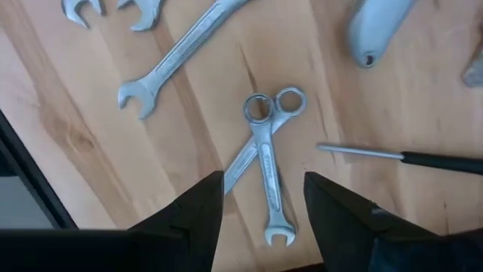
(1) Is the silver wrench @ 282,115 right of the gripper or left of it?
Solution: Right
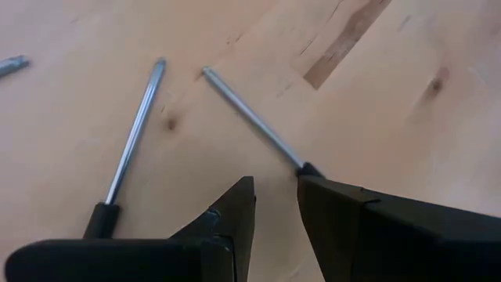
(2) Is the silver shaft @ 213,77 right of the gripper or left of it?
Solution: Left
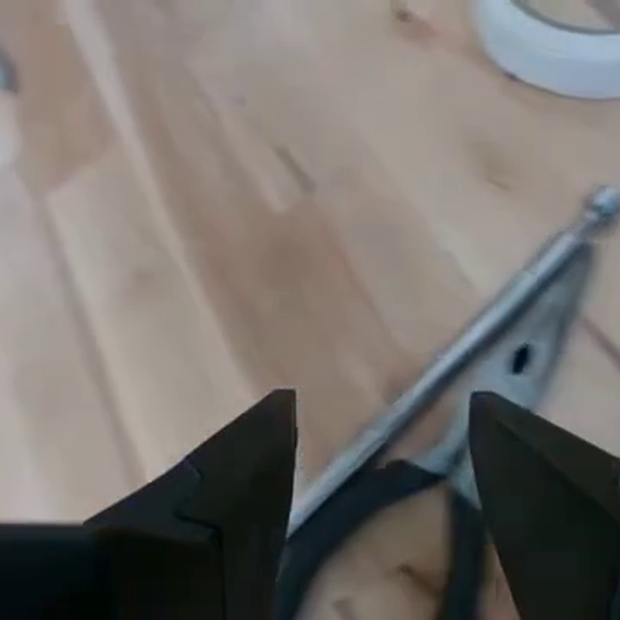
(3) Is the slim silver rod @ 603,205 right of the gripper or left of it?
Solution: Right
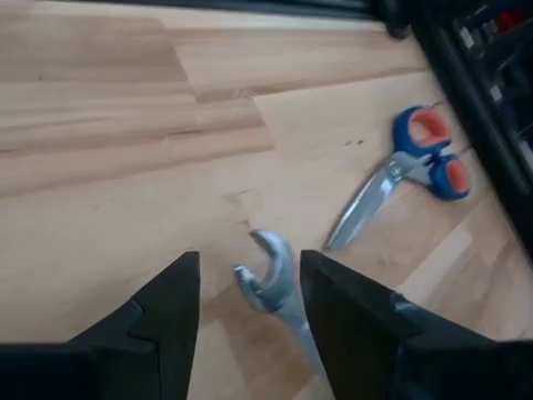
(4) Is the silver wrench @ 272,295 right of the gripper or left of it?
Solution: Right
